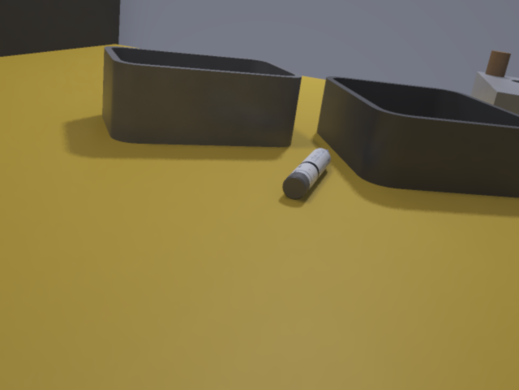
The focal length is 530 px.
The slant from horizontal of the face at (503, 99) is 90°.
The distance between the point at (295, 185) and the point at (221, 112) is 12 cm.
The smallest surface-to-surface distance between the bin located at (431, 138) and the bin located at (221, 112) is 4 cm.
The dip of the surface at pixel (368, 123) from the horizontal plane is 90°.
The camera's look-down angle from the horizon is 21°.
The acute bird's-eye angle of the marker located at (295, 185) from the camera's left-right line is 72°.
